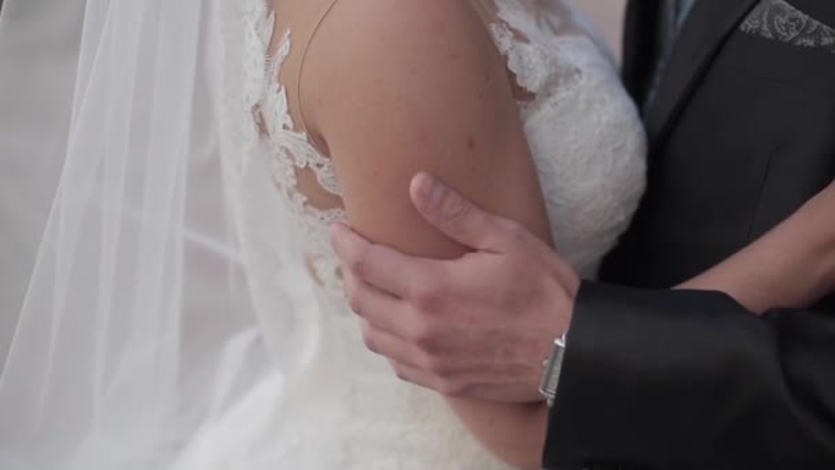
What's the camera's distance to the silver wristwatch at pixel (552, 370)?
The silver wristwatch at pixel (552, 370) sits about 101.9 centimetres away.
